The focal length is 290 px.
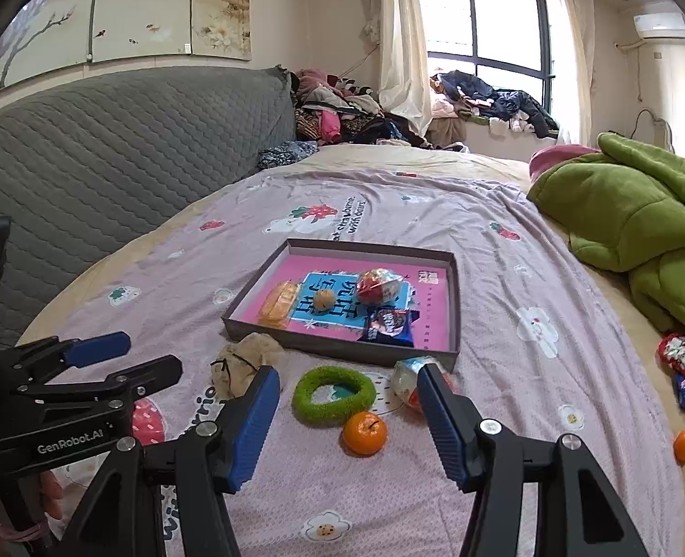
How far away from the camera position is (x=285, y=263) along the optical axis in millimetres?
516

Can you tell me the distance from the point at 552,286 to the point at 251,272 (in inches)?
20.69

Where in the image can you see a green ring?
[333,394]

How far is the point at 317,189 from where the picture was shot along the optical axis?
84.8 centimetres

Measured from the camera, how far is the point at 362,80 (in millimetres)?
2229

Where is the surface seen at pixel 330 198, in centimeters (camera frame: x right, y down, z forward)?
(-3.4, -21.9, 77.3)

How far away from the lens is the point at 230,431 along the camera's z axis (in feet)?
0.24

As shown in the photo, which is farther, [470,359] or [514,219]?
[514,219]

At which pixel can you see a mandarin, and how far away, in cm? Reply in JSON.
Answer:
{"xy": [364, 433], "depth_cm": 22.1}

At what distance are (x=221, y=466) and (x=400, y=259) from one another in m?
0.46

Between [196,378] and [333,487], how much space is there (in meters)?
0.21

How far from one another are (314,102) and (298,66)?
72.5cm

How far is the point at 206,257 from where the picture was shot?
0.55m

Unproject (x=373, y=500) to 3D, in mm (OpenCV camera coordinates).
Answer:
(24, 178, 184)

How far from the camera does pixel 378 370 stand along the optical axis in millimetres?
312

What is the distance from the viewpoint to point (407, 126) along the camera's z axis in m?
2.08

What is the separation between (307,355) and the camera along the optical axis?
0.34m

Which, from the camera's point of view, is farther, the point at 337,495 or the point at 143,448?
the point at 337,495

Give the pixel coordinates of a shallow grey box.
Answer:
(454,305)
